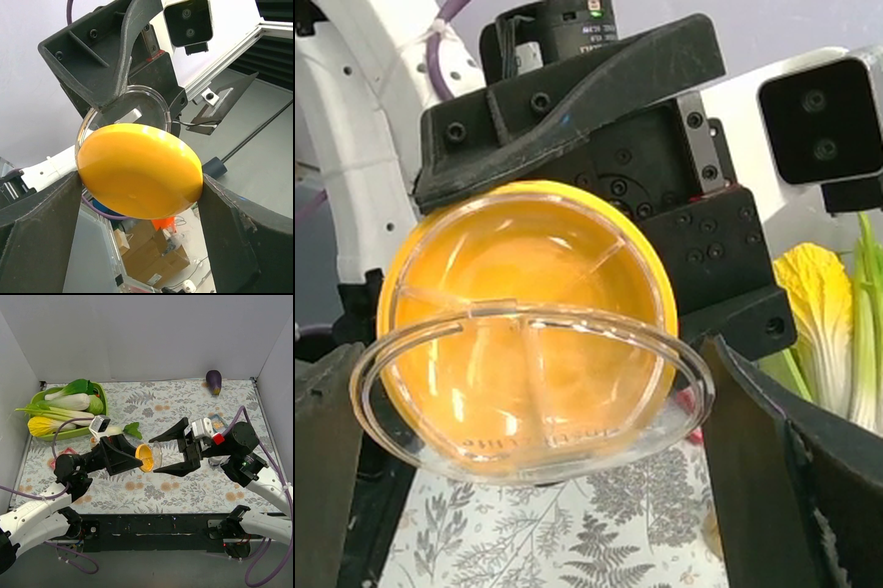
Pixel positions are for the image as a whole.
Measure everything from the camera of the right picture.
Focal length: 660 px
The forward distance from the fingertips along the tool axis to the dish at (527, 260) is 30 mm.
